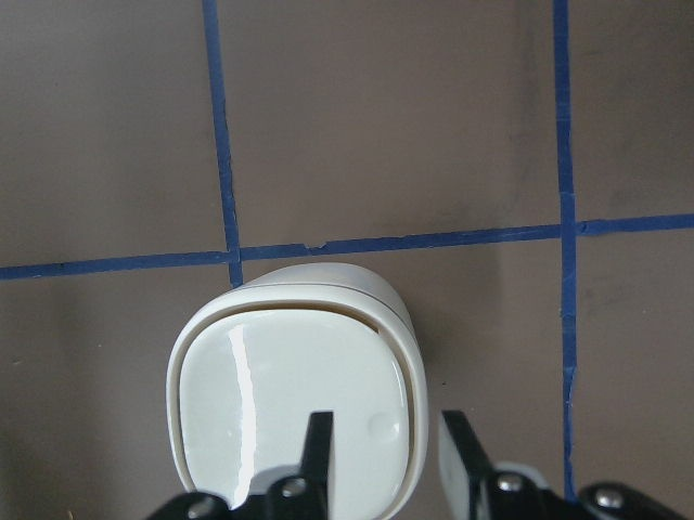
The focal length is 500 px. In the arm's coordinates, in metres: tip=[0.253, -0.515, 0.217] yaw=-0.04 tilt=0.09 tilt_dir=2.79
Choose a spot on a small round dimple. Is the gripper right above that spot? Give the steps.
Small round dimple: at (384, 427)
Going straight down, the gripper lands at: (390, 373)
Offset right in the image ≈ -0.003 m
Offset up in the image ≈ -0.027 m
Image right, in the arm's axes = (cos(yaw), sin(yaw)) = (cos(-0.04), sin(-0.04)) = (0.999, -0.040)
Image up, in the arm's axes = (-sin(yaw), cos(yaw)) = (0.040, 0.999)
Move = offset right * image right + offset up * image up = -0.003 * (0.999, -0.040) + (-0.027) * (0.040, 0.999) = (-0.004, -0.027) m
New position = tip + move = (0.253, -0.515) + (-0.004, -0.027) = (0.249, -0.542) m
Length of the move = sqrt((-0.004)^2 + (-0.027)^2) = 0.027 m
Lined up (within 0.02 m)? 0.027 >= 0.02, so no
